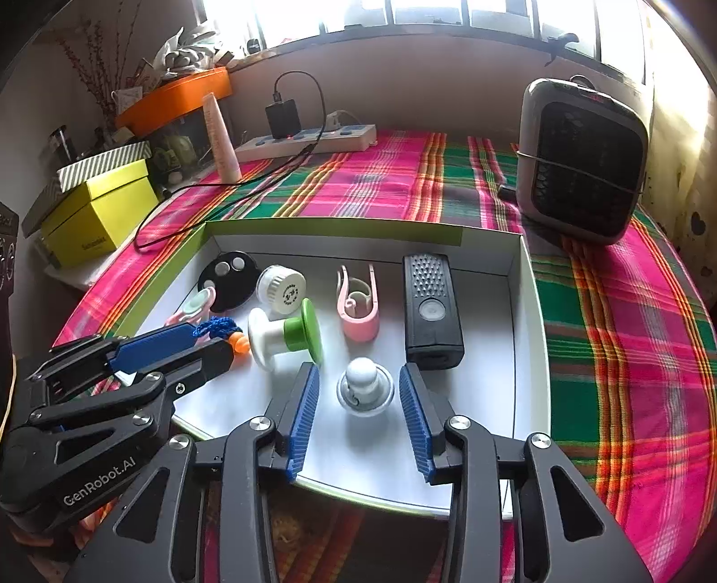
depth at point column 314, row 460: 108 millimetres
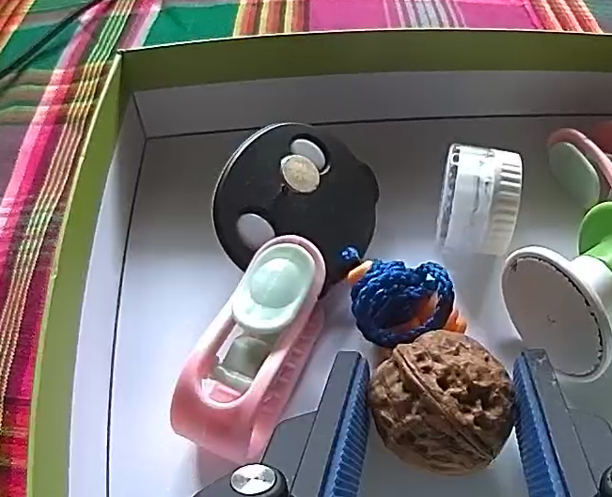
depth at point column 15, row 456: 127 millimetres
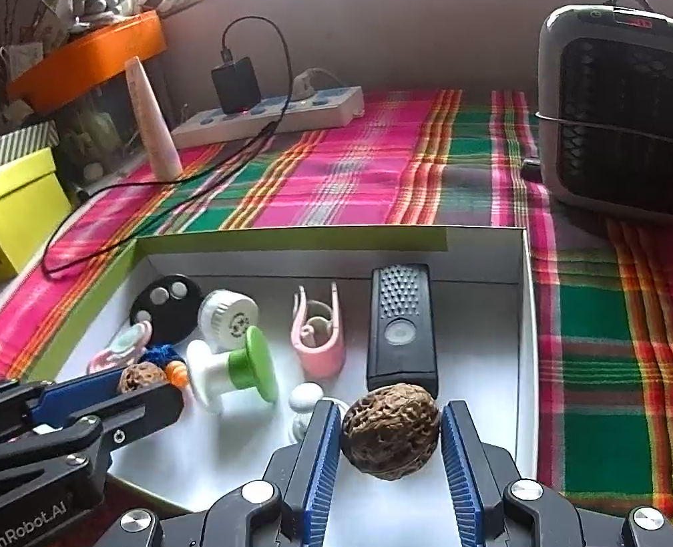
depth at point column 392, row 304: 172 millimetres
